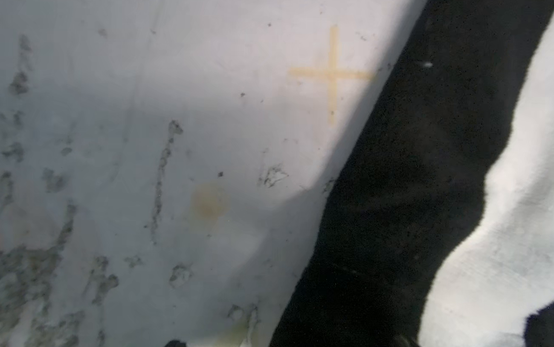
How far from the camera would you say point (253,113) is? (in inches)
Around 4.0 inches.
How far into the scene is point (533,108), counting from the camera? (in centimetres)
It's roughly 11.2 centimetres from the lens.
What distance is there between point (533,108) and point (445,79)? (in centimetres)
About 4.6 centimetres apart.
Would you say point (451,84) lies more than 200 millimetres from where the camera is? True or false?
false
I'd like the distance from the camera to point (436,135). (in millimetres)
Looks like 102 millimetres.
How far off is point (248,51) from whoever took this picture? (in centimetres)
The depth is 9.9 centimetres.
